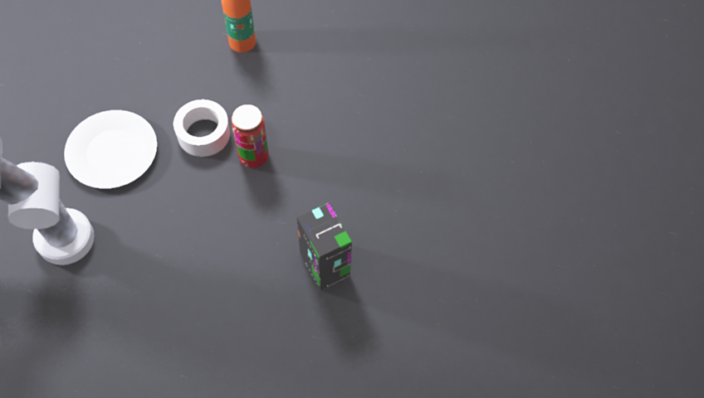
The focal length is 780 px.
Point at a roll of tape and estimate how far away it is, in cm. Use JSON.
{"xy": [199, 114], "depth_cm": 165.4}
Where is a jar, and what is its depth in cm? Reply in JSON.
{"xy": [250, 136], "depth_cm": 150.7}
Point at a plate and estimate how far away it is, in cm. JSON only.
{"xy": [110, 148], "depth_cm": 163.1}
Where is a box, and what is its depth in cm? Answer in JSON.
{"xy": [325, 245], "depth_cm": 136.7}
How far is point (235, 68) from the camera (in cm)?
173.7
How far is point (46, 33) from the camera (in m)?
1.77
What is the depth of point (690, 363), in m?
1.45
